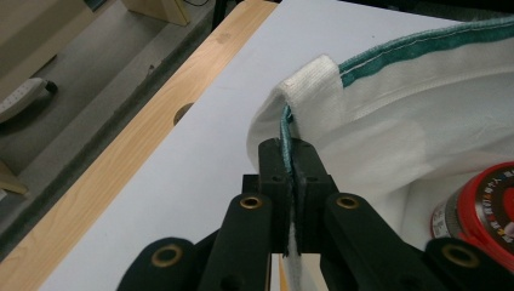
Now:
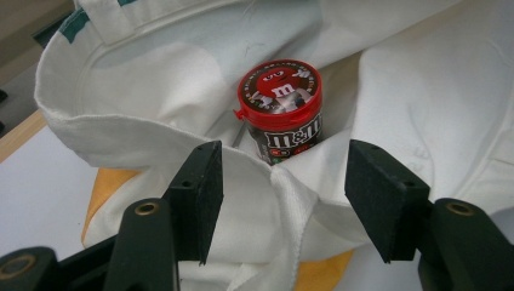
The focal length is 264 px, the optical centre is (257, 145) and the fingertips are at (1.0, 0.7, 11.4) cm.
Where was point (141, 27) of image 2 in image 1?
[355, 111]
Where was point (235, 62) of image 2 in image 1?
[453, 141]
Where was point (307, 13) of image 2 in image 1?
out of view
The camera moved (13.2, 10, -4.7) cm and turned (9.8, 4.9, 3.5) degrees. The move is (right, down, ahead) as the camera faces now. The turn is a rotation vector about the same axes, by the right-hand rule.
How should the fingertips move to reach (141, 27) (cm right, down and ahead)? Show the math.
Same point in image 1: (355, 111)
Lens distortion: small
Without the rotation = (355, 111) rotated by (-9.8, -4.9, -3.5) degrees = (328, 152)
Disparity in x = 328 - 141 = 187 px
Pixels from centre = 328 - 257 = 71 px
Depth = (focal length * move right - pixels from centre * move ahead) / disparity = (264 * 13.2 - 71 * (-4.7)) / 187 = (3484.8 - (-333.7)) / 187 = 3818.5 / 187 = 20.4 cm
Right of the camera ≈ -9.1 cm
Down from the camera ≈ -9.2 cm
From the fingertips = (right, down, depth) - fingertips = (-9.1, -9.2, 20.4) - (1.0, 0.7, 11.4) = (-10.1, -9.9, 9.0) cm
Between the fingers? no
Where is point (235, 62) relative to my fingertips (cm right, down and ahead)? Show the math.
Same point in image 1: (453, 141)
Lens distortion: small
Without the rotation = (453, 141) rotated by (-9.8, -4.9, -3.5) degrees = (422, 175)
Disparity in x = 422 - 235 = 187 px
Pixels from centre = 422 - 257 = 165 px
Depth = (focal length * move right - pixels from centre * move ahead) / disparity = (264 * 13.2 - 165 * (-4.7)) / 187 = (3484.8 - (-775.5)) / 187 = 4260.3 / 187 = 22.8 cm
Right of the camera = (x - centre x) * depth / focal length = (235 - 257) * 22.8 / 264 = -1.9 cm
Down from the camera = (y - centre y) * depth / focal length = (62 - 145) * 22.8 / 264 = -7.2 cm
From the fingertips = (right, down, depth) - fingertips = (-1.9, -7.2, 22.8) - (1.0, 0.7, 11.4) = (-2.9, -7.9, 11.4) cm
Between the fingers? no
